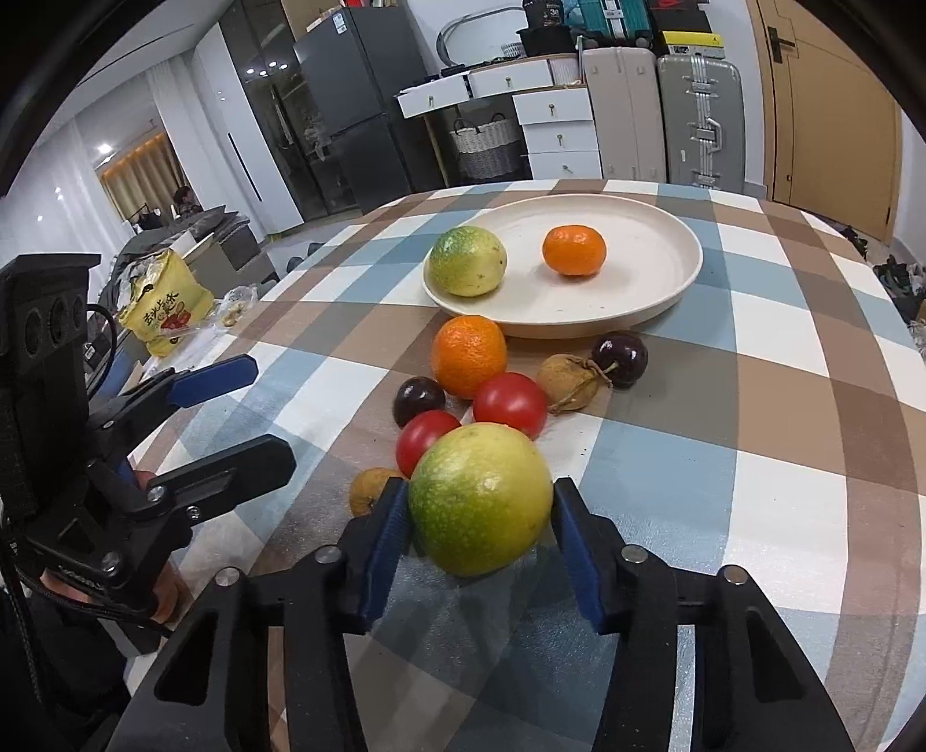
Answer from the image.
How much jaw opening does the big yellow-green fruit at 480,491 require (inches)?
About 1.9 in.
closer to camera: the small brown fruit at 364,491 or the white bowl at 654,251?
The small brown fruit.
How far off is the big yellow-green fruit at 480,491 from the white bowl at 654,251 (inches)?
About 9.8 in.
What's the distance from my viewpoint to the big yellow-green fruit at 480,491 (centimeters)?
About 10.5 cm.
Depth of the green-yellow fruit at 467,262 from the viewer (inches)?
About 9.0 in.
